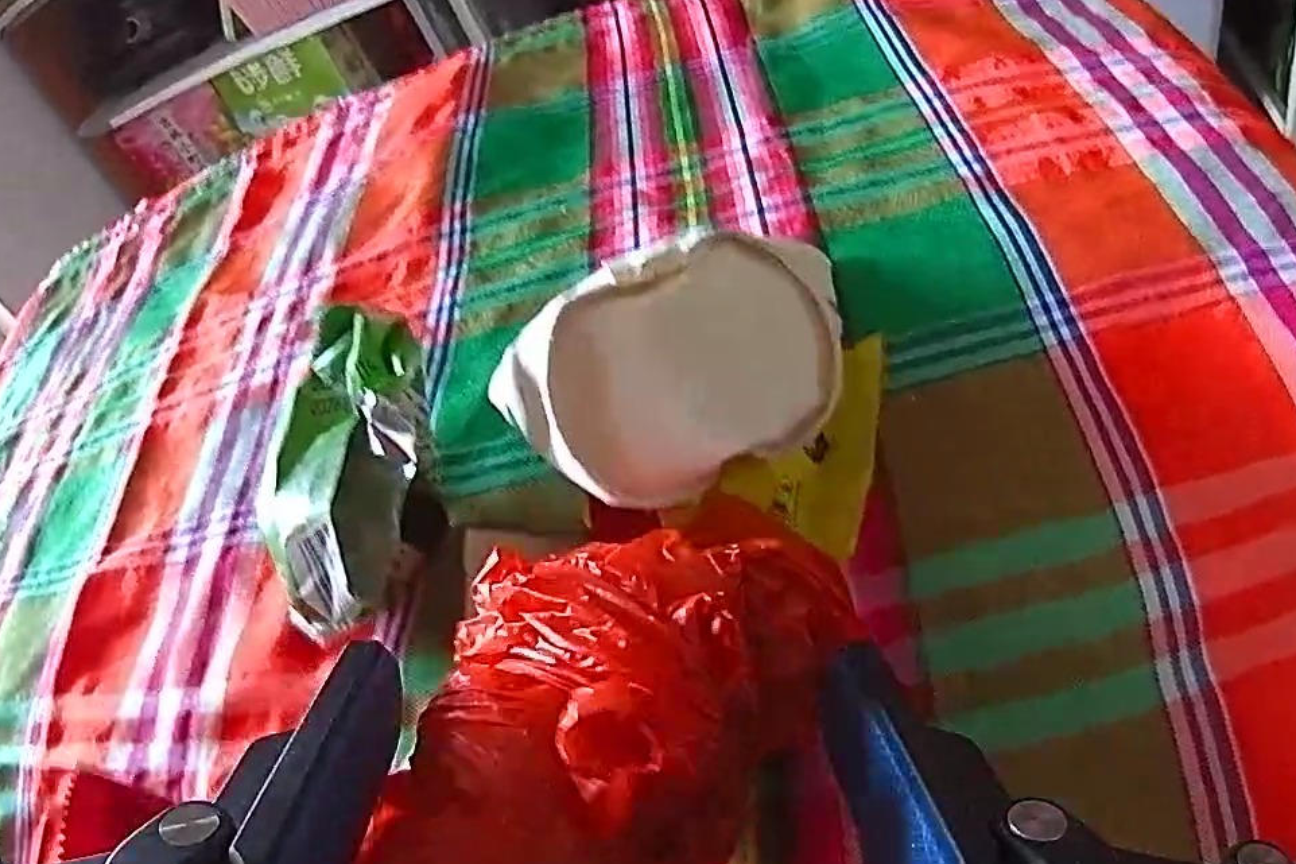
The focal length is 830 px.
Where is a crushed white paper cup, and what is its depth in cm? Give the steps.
Location: (695, 352)
Edges: (624, 258), (725, 462)
Span in pixels = sqrt((725 - 624)^2 + (462 - 258)^2) = 228 px
True span ≈ 3.6 cm
Depth = focal length * true span / span in pixels = 830 * 3.6 / 228 = 13.1 cm
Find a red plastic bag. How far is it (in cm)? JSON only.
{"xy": [577, 790], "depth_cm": 9.7}
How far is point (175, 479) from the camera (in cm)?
24.9
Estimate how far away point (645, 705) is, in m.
0.101
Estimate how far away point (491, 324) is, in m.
0.235
